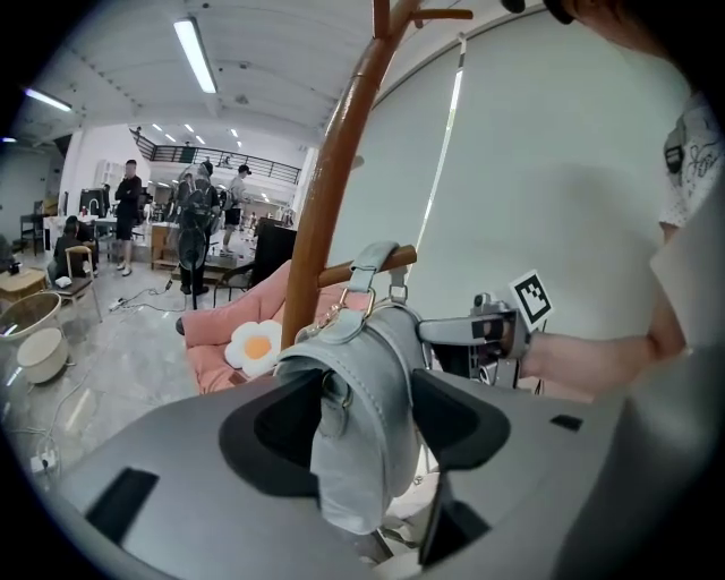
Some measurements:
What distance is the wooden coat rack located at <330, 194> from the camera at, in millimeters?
132

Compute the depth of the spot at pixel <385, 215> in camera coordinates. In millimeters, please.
919

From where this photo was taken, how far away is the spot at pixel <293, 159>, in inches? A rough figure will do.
199

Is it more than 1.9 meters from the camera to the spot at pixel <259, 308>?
Nope

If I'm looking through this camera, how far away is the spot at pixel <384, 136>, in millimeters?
1042

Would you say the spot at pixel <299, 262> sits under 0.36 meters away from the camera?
Yep

